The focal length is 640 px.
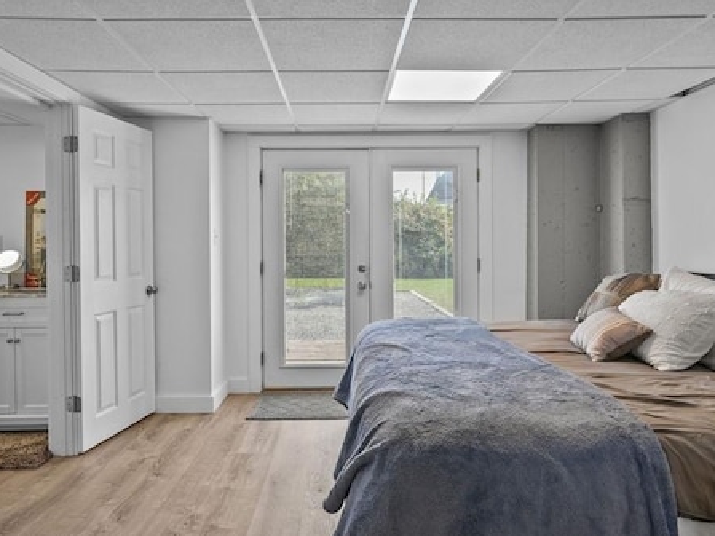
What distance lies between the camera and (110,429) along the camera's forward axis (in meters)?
4.01

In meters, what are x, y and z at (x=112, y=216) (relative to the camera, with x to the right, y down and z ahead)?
(-1.57, -0.33, 4.06)

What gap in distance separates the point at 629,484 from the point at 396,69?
2.38 m

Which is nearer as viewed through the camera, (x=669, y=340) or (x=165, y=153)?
(x=669, y=340)

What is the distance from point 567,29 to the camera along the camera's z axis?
273cm

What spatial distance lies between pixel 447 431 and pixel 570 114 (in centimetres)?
352

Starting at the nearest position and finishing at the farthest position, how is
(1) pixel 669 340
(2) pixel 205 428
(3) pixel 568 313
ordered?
(1) pixel 669 340 < (2) pixel 205 428 < (3) pixel 568 313

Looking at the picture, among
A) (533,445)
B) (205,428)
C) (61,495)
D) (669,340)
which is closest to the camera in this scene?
(533,445)

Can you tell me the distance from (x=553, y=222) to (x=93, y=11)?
3.66m

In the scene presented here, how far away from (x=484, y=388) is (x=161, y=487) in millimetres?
1964

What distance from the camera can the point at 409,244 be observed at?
5286mm

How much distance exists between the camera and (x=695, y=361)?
2.57 meters

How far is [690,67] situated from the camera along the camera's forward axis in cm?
335

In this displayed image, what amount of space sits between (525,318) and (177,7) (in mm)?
3759

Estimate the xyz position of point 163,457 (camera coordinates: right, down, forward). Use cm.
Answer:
(-111, 108, 364)

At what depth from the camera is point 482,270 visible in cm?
527

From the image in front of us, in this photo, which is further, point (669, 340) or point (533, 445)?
point (669, 340)

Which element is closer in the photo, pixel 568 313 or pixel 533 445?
pixel 533 445

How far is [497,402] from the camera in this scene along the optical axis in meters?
1.79

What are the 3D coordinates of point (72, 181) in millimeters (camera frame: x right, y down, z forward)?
(-1660, -507, 3696)

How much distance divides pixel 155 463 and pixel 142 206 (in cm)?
181

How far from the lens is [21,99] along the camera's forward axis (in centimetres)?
341

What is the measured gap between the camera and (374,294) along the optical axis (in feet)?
17.3
